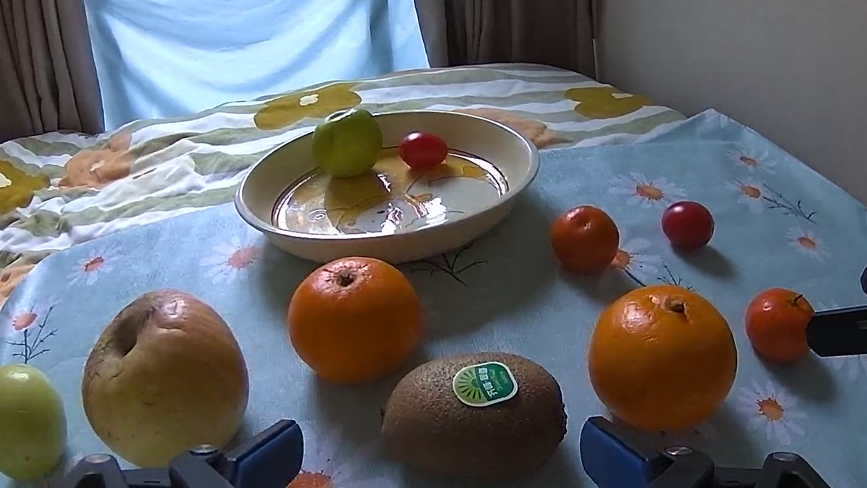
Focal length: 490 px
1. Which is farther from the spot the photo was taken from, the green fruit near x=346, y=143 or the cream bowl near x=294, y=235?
The green fruit is more distant.
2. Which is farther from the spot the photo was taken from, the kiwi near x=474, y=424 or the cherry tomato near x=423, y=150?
The cherry tomato is more distant.
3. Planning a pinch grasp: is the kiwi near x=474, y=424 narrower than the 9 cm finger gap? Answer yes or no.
yes
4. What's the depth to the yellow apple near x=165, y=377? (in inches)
Roughly 5.8 in from the viewpoint.
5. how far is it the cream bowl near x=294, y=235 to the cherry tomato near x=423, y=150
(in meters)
About 0.139 m, straight-line.
